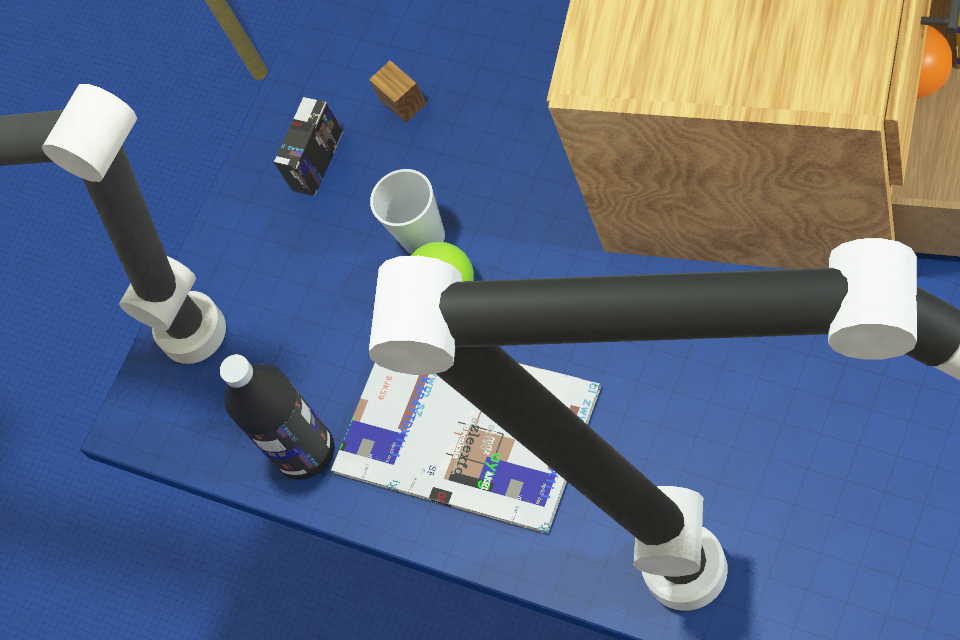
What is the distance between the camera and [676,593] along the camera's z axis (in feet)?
6.219

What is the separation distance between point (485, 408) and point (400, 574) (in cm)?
126.8

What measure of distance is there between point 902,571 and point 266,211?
2.749ft

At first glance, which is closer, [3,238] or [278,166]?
[278,166]

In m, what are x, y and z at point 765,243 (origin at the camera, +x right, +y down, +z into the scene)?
(0.297, -0.080, 2.013)

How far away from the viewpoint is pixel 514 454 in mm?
2027

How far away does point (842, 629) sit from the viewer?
1877 millimetres

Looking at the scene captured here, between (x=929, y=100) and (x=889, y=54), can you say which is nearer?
(x=889, y=54)

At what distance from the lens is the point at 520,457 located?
6.640 feet

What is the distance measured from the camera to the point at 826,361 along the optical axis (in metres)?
2.001

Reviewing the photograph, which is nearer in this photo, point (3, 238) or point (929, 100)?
point (929, 100)

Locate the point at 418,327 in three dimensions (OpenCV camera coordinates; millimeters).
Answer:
(-45, 5, 1399)

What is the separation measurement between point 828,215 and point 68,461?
146.3cm

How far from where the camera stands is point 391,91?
87.36 inches

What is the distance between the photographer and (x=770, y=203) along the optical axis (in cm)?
193.0

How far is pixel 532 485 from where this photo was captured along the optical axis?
2007 mm

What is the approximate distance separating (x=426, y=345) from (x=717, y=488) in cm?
65.4

